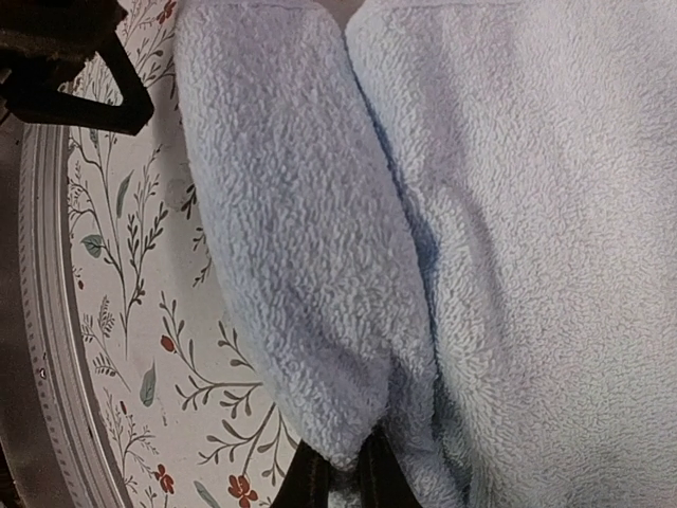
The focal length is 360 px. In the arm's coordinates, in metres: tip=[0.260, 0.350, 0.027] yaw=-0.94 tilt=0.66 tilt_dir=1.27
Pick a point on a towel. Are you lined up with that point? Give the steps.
Towel: pixel (313, 251)
Going straight down, the gripper lands at: (370, 412)
Error right in the image ≈ -0.002 m
Error up in the image ≈ 0.052 m
Image right, in the arm's axes = (cos(yaw), sin(yaw)) = (cos(-0.94), sin(-0.94)) = (0.590, -0.808)
Image up, in the arm's axes = (-sin(yaw), cos(yaw)) = (0.808, 0.590)
Move = error right · image right + error up · image up = -0.002 · (0.590, -0.808) + 0.052 · (0.808, 0.590) = (0.041, 0.032) m
New position = tip + move = (0.260, 0.350) + (0.041, 0.032) = (0.301, 0.382) m
Distance to move = √(0.041² + 0.032²) = 0.052 m
Lined up (within 0.02 m)? 0.052 ≥ 0.02, so no
